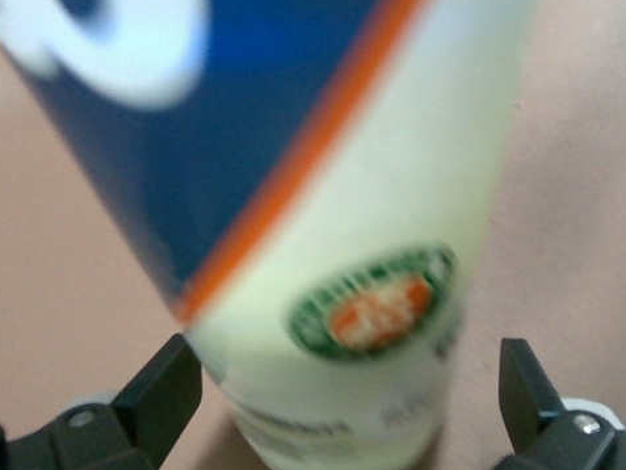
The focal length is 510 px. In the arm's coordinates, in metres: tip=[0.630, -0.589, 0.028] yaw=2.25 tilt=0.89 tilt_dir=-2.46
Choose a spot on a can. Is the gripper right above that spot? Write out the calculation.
Can: pixel (314, 147)
Going straight down, the gripper lands at: (356, 400)
Offset right in the image ≈ 0.004 m
Offset up in the image ≈ -0.028 m, after correcting for the viewing angle (in raw pixels, the point is above the landing spot)
Image right, in the arm's axes = (cos(yaw), sin(yaw)) = (cos(2.25), sin(2.25)) = (-0.628, 0.778)
Image up, in the arm's axes = (-sin(yaw), cos(yaw)) = (-0.778, -0.628)
Move = offset right * image right + offset up * image up = 0.004 * (-0.628, 0.778) + (-0.028) * (-0.778, -0.628) = (0.019, 0.021) m
New position = tip + move = (0.630, -0.589) + (0.019, 0.021) = (0.649, -0.568) m
Distance to move = sqrt(0.019^2 + 0.021^2) = 0.028 m
Lined up (within 0.02 m)? 0.028 >= 0.02, so no
